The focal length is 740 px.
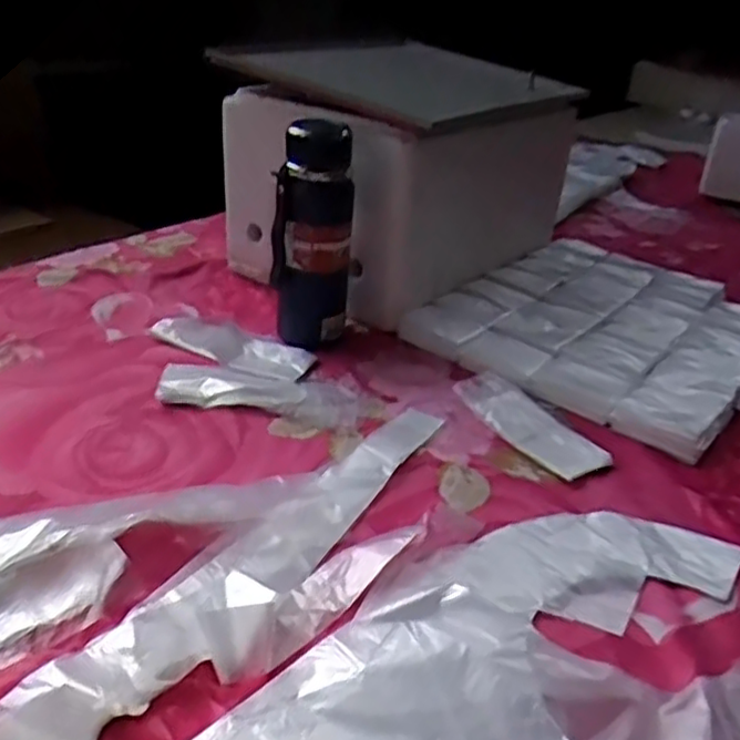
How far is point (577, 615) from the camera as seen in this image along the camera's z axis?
20.56 inches

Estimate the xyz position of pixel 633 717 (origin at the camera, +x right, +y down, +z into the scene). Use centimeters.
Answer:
(15.6, 20.6, 43.9)

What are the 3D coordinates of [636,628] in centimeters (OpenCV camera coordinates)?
(18.5, 18.0, 51.4)

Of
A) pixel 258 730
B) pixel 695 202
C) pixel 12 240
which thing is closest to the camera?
pixel 258 730

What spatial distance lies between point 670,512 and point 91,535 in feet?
1.484

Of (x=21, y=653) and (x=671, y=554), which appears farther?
(x=671, y=554)

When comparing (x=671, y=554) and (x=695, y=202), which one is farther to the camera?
(x=695, y=202)

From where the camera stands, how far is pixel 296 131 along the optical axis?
2.328 feet

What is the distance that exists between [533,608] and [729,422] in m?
0.354

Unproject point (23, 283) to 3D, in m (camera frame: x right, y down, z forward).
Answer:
(-0.410, -0.103, 0.875)

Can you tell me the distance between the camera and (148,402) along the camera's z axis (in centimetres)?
69.4

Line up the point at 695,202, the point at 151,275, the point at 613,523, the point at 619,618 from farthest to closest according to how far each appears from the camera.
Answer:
the point at 695,202 > the point at 151,275 > the point at 613,523 > the point at 619,618

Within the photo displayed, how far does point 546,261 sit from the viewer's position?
101.3 centimetres

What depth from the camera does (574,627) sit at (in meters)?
0.516

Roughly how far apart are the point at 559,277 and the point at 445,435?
0.380 m

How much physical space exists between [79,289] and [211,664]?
580mm

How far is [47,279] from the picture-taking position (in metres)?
0.894

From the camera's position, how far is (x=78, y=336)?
804 mm

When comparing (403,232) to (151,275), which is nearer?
(403,232)

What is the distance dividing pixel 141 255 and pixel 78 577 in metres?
0.601

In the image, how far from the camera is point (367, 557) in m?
0.530

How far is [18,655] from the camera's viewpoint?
1.465ft

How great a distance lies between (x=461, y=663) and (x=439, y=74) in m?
0.914
